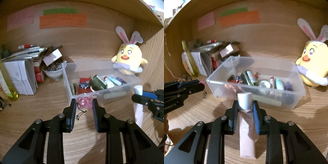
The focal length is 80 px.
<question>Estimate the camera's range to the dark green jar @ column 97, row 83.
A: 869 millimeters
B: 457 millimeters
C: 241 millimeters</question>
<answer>C</answer>
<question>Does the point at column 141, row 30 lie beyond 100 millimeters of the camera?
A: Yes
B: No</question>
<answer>A</answer>
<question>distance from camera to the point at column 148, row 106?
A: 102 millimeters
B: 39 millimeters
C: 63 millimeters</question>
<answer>A</answer>
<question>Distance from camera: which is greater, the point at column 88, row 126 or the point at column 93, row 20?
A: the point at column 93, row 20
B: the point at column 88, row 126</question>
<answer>A</answer>
